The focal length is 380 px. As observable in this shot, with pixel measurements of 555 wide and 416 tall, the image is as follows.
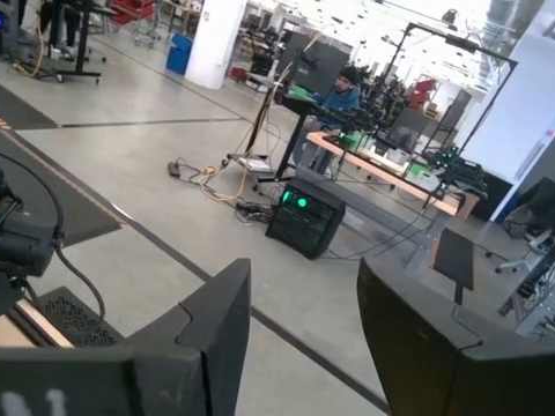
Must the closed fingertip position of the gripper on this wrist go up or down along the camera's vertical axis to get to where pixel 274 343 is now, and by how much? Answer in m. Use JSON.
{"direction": "down", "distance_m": 0.761}

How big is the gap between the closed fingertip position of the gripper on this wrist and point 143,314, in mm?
2053

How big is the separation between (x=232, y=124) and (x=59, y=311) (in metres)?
4.951

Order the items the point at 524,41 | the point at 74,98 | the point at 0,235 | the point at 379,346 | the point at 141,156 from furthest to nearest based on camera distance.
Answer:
1. the point at 524,41
2. the point at 74,98
3. the point at 141,156
4. the point at 0,235
5. the point at 379,346

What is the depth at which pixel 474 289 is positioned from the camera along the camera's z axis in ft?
12.654

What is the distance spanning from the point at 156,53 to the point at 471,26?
5.540 m

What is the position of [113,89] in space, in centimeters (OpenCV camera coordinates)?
(-234.9, -170.0, 527.5)

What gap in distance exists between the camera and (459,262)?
171.63 inches

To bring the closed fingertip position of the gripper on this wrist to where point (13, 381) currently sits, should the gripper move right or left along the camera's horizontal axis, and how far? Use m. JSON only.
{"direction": "left", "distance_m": 0.033}

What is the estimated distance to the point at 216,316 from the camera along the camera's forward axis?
0.069 metres

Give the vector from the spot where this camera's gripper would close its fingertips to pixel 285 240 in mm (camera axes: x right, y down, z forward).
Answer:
(56, 265, 3106)

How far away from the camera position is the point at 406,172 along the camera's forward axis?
3.102 metres

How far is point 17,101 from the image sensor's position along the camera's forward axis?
3.784 m

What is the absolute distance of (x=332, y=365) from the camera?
7.056ft

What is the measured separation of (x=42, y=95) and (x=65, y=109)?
14.67 inches

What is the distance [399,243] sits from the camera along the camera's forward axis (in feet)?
12.350

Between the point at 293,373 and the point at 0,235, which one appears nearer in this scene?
the point at 0,235

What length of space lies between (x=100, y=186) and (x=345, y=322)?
214.9 centimetres

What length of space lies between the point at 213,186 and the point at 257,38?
3.437 meters

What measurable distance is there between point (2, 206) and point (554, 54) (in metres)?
6.330

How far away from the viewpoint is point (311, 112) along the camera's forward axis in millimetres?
3548

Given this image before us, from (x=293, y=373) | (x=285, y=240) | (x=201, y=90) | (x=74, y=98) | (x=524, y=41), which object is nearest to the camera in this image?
(x=293, y=373)

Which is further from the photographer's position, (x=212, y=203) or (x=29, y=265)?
(x=212, y=203)

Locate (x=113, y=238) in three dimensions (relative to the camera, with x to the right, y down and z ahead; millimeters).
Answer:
(-1083, 203, 2433)

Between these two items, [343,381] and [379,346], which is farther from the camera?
[343,381]

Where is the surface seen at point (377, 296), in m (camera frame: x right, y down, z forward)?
(0.023, 0.021, 0.087)

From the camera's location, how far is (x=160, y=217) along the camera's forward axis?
2.871 m
